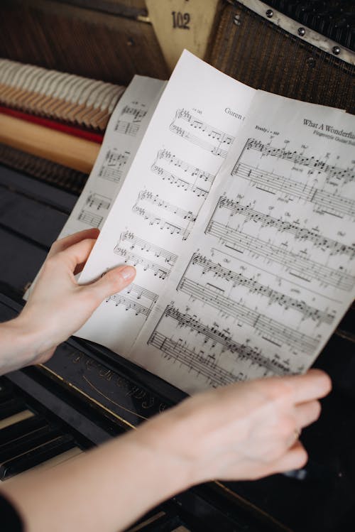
what length is the sheet music page at (163,194)
[1] 106.8 centimetres
[2] 26.9 centimetres
[3] 13.5 centimetres
[4] 53.6 centimetres
2
Work out how far the printed music score at (115,154) is from the sheet music page at (163,194).
[1] 4.2 centimetres
[2] 11.1 centimetres
[3] 6.8 centimetres
2
Nearer to camera: the sheet music page at (163,194), or the printed music score at (115,154)?
[1] the printed music score
[2] the sheet music page
2
